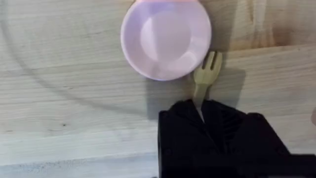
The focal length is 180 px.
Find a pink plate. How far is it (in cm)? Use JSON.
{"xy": [166, 40], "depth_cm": 16.4}
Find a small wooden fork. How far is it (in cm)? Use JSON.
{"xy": [207, 69], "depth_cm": 19.0}
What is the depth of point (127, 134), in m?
0.231
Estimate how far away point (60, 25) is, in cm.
15.9
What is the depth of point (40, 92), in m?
0.193
